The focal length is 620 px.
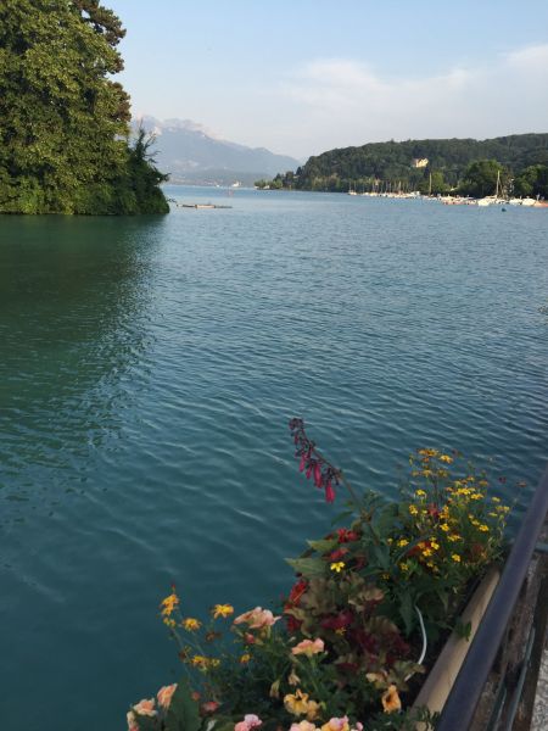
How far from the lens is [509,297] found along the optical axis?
31.9 meters

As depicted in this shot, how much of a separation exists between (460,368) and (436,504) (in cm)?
1271

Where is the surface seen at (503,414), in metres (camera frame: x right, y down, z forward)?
(5.52, 1.19, 14.96)

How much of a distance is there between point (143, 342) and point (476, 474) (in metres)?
12.2

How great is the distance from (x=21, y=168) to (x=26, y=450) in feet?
182

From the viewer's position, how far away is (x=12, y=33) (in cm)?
5394

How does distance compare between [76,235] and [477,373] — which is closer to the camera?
[477,373]

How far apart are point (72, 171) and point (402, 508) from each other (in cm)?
6309

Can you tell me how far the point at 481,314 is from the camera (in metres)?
27.0

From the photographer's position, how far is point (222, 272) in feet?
121

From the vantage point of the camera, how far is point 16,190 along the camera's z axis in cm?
5956

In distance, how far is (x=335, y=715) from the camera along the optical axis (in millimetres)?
3793

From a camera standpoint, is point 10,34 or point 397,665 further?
point 10,34

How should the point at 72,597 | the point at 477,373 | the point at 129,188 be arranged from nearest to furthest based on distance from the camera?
1. the point at 72,597
2. the point at 477,373
3. the point at 129,188

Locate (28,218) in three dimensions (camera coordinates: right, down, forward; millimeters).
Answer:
(-22324, -13350, 56562)

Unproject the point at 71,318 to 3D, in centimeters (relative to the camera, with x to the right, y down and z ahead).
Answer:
(-735, -170, 2253)

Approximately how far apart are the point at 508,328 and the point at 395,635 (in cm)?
2211

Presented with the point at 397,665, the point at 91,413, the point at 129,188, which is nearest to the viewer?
the point at 397,665

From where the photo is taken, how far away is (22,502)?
33.3 ft

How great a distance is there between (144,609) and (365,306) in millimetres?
21927

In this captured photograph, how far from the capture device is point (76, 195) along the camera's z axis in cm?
6250

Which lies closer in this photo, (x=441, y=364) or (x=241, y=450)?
(x=241, y=450)

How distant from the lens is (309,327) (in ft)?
77.6
